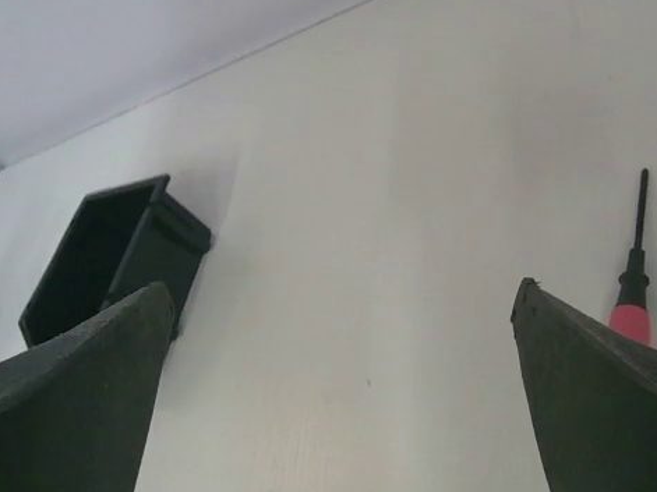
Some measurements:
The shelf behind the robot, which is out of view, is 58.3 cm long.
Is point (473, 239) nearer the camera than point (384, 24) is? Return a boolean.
True
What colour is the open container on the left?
The container is black.
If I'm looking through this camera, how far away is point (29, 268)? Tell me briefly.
Roughly 72.3cm.
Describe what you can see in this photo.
A pale, mostly bare surface is seen from above, with a plain light area beyond its edge at the top left. An open black container sits tilted on the left, and a tool with a thin dark shaft is on the right. Two dark gripper fingers reach in from the bottom corners.
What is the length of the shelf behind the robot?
58.3 cm
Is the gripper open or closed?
Open
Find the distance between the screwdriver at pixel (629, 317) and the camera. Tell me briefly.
Its depth is about 30.7cm.
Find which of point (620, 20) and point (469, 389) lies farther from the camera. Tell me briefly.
Farther: point (620, 20)
